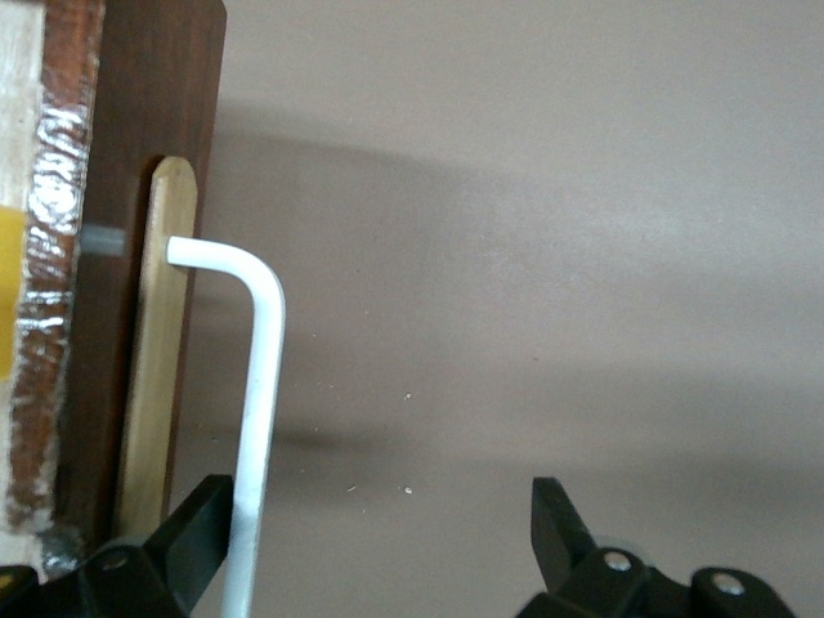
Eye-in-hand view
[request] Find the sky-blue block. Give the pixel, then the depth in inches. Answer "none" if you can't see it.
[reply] none
